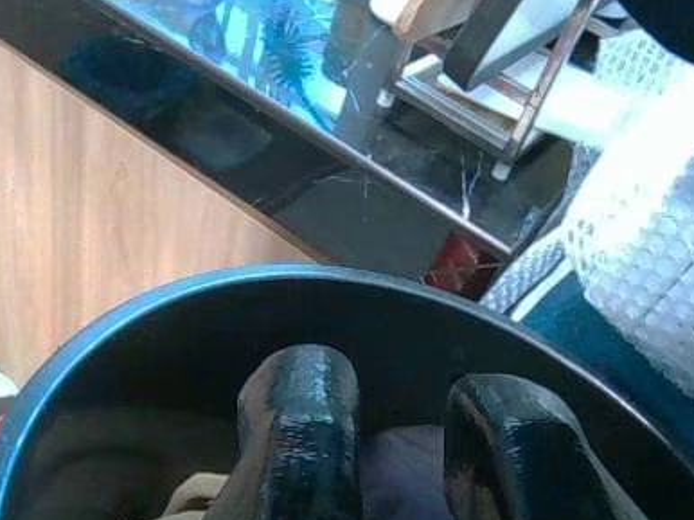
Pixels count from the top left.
Would you say pixel (461,418) is behind the dark worktop seen at (117,44), depth-wise, from the camera's view? -> No
How far is the dark worktop seen at (117,44) to pixel (470,112), in cm? Just the number. -> 31.7
For the log: distance between pixel (74,402) and pixel (15,292), in cm? Just the number. -> 74.6
How far back from the lens is pixel (74,402), in cm? Just the number. -> 23.9
Guess how far pixel (15,292) is from the lens. Give it in cm. Just the number. -> 90.7
How far back from the lens is pixel (489,421), in cm? Just the number. -> 7.7
how far between pixel (461,418) and pixel (193,177)
Give it in cm. Just the number. -> 58.7
How far does pixel (470,112) lie from the point of view of this shot, in cm? Just the number. -> 52.5
